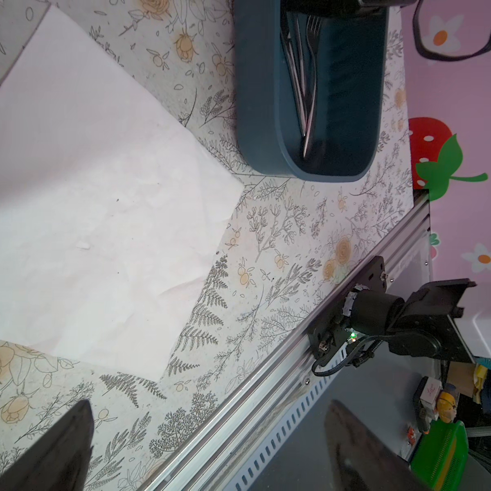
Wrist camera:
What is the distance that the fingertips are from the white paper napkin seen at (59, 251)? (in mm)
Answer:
160 mm
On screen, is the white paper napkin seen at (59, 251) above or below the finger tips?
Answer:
above
